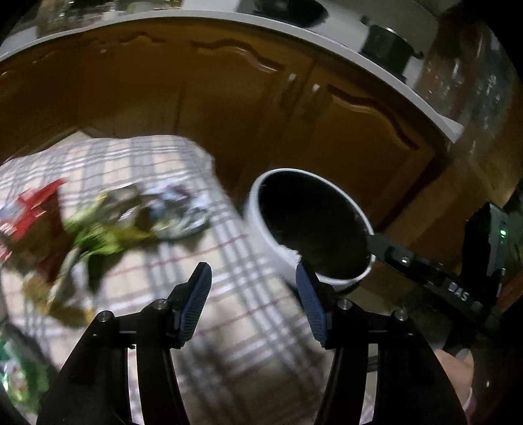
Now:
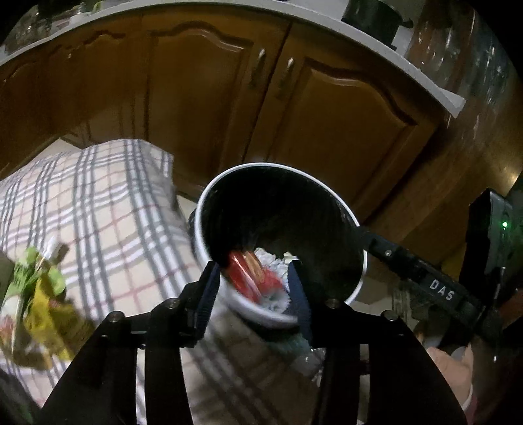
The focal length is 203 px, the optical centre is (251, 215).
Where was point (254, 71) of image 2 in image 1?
[284, 92]
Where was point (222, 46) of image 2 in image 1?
[257, 66]
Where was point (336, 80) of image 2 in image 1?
[353, 107]
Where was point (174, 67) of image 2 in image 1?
[210, 78]
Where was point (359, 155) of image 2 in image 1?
[367, 174]
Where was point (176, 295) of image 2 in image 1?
[235, 257]
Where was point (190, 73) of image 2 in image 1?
[225, 85]
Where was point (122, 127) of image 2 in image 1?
[151, 126]
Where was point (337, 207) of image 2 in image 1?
[351, 210]
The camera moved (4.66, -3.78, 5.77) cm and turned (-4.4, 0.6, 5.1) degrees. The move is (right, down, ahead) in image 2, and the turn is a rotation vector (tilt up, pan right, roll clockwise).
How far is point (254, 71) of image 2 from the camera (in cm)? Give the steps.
Same point in image 1: (284, 92)
Lens distortion: too large to triangulate
Depth ~ 40.3 cm
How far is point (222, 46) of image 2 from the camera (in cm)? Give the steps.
Same point in image 1: (257, 66)
Lens distortion: too large to triangulate
Depth ~ 37.1 cm
